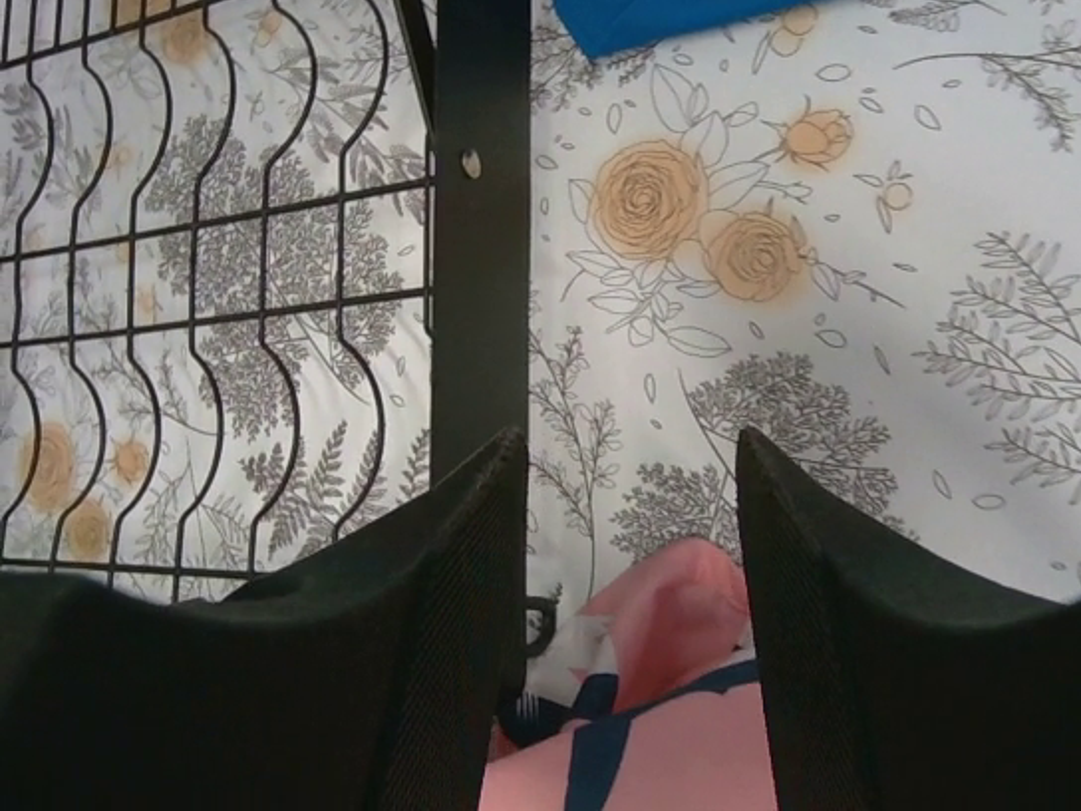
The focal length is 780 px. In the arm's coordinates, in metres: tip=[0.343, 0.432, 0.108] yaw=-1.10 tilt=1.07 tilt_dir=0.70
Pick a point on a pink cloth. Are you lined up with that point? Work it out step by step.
Pink cloth: pixel (642, 742)
Going straight down, the gripper lands at: (745, 449)
Offset right in the image ≈ -0.008 m
Offset up in the image ≈ -0.063 m
Image right, in the arm's axes = (cos(yaw), sin(yaw)) = (cos(-1.10), sin(-1.10)) = (0.454, -0.891)
Image up, in the arm's axes = (-sin(yaw), cos(yaw)) = (0.891, 0.454)
Move = offset right × image right + offset up × image up = -0.008 × (0.454, -0.891) + (-0.063) × (0.891, 0.454) = (-0.060, -0.021) m
Target = tip + move = (0.343, 0.432) + (-0.060, -0.021) = (0.283, 0.411) m
Distance to move = √((-0.060)² + (-0.021)²) = 0.064 m
Lined up (within 0.02 m)? 0.064 ≥ 0.02, so no
